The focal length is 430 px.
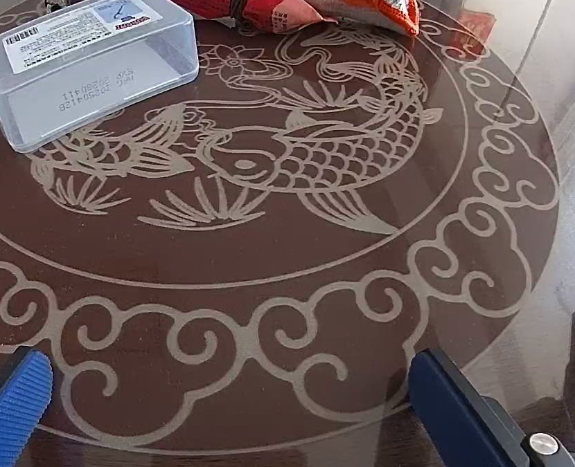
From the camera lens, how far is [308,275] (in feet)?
0.432

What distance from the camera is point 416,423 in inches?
4.29

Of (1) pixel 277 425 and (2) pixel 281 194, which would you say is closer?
(1) pixel 277 425

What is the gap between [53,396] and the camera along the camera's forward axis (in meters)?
0.100

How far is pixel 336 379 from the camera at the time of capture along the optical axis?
0.375 feet

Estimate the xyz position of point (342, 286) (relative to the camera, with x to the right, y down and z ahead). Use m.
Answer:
(0.017, 0.016, 0.131)

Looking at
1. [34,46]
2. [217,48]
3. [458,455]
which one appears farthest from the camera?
[217,48]

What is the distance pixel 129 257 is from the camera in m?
0.128

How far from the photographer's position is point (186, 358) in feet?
0.370

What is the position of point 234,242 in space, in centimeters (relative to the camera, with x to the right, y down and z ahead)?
(-1.7, 0.3, 13.6)

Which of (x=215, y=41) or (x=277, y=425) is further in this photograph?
(x=215, y=41)

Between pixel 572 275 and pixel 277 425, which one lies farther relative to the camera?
pixel 572 275

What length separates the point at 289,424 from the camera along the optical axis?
0.106m

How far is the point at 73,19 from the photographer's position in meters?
0.151

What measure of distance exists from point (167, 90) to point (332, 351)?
0.419ft

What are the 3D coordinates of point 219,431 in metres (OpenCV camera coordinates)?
(-0.016, 0.052, 0.102)

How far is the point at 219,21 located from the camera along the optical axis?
21.5 centimetres

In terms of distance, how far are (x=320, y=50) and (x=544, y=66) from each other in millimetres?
167

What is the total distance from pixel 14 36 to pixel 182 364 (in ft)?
0.508

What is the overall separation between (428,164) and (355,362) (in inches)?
3.51

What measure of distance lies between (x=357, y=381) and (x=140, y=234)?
0.268 feet

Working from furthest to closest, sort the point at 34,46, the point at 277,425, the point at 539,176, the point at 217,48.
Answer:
the point at 217,48, the point at 539,176, the point at 34,46, the point at 277,425

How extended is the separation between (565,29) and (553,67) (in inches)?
4.45
